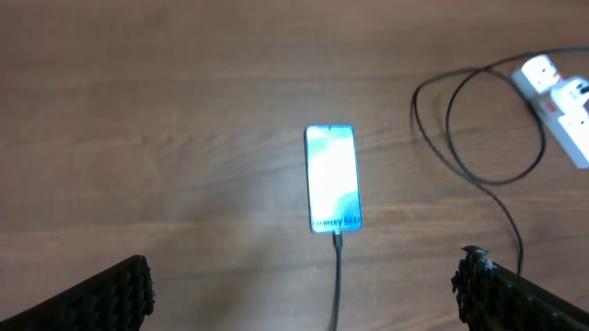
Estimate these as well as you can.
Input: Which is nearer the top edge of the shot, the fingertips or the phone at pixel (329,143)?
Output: The phone at pixel (329,143).
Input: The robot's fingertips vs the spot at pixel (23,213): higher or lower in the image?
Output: Lower.
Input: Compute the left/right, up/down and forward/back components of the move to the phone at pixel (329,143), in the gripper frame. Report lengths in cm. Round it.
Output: 5 centimeters right, 10 centimeters down, 35 centimeters forward.
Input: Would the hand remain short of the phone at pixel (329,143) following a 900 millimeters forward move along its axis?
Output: No.
